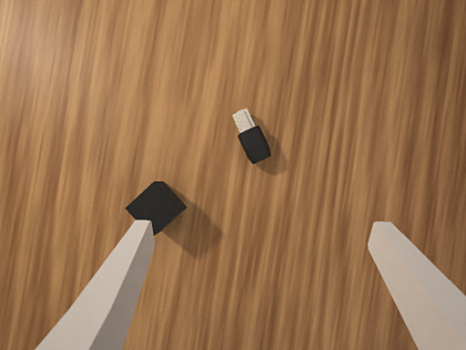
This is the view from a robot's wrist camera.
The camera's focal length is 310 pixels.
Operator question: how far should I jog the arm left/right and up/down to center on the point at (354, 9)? right 0.079 m, up 0.075 m
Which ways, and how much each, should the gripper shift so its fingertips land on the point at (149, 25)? left 0.077 m, up 0.064 m, forward 0.167 m
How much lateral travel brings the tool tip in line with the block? left 0.063 m
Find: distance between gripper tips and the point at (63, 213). 0.181 m
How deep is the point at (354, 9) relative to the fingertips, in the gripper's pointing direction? 0.171 m
